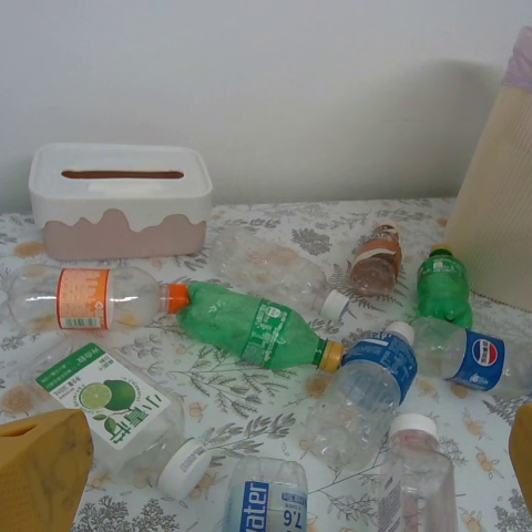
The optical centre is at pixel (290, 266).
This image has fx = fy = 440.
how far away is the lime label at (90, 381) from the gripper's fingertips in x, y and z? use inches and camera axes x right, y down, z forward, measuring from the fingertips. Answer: (-6.3, 2.2, 9.7)
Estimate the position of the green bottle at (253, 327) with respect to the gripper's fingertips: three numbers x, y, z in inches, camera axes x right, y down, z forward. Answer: (-1.4, 0.8, 12.1)
